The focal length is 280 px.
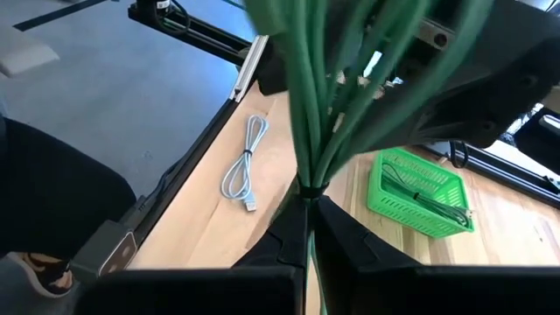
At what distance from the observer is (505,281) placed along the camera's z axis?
3.5 cm

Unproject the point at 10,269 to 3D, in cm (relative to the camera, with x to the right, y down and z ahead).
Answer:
(-85.7, 34.7, 87.7)

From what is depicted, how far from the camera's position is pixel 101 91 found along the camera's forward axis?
148.0cm

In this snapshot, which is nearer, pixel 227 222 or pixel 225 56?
pixel 227 222

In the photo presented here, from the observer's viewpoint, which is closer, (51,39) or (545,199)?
(545,199)

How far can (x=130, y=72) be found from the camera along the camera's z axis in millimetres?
1643

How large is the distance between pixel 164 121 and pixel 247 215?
128.5 centimetres

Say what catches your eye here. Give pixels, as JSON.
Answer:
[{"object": "white cable", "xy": [241, 166]}]

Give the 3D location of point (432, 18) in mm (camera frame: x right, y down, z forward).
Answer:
(67, -63, 128)

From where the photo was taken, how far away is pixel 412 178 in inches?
19.36

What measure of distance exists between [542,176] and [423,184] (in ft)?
1.279

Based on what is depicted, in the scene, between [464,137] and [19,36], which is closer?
[464,137]

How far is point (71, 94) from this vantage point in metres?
1.409

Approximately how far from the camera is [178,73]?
5.769 ft

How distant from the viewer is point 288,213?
0.087 m

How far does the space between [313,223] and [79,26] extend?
2304mm

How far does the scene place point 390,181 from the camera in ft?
1.511

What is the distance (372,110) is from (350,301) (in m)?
0.064
